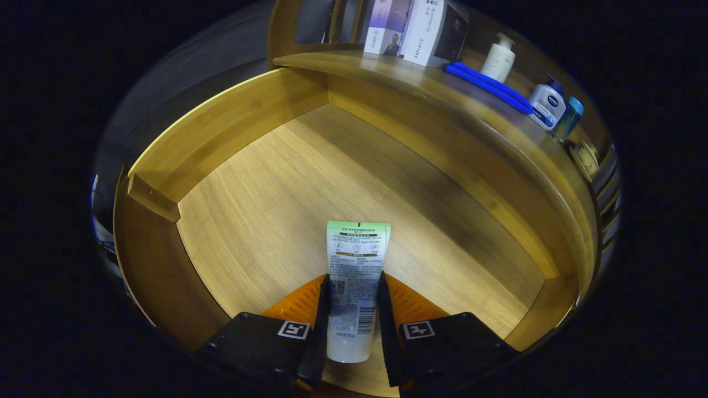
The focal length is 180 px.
The Euclidean distance from the point at (268, 216) to the white tube at (354, 277) measures 10.3 centimetres.
The Euclidean distance from the point at (238, 220) to the point at (431, 239) measures 19.4 centimetres.
The Euclidean distance from the point at (251, 159) to the drawer at (233, 127) measures 5.6 centimetres.
